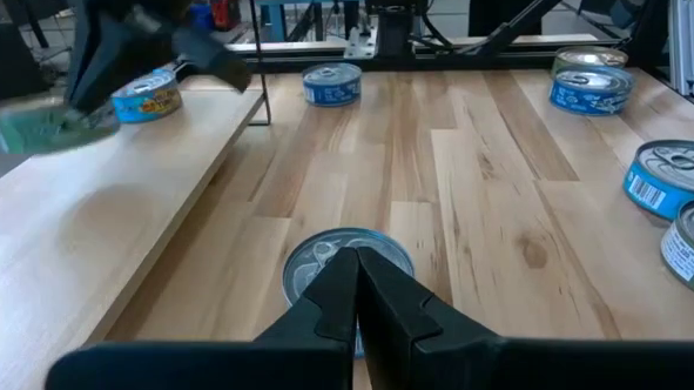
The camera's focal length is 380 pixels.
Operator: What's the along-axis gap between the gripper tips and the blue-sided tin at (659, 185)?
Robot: 190 mm
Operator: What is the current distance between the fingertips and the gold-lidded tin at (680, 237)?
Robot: 275 mm
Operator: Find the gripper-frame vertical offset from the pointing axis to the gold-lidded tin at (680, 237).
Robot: 56 mm down
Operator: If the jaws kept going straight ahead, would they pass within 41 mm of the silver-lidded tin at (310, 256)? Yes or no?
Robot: no
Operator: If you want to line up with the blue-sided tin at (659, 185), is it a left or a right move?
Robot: right
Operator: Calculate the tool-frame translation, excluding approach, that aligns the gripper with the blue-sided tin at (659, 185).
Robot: 256 mm right; 36 mm down
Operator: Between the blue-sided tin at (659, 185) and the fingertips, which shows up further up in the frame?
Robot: the blue-sided tin at (659, 185)
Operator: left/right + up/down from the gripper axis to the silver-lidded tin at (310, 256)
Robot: 20 mm left; 69 mm down
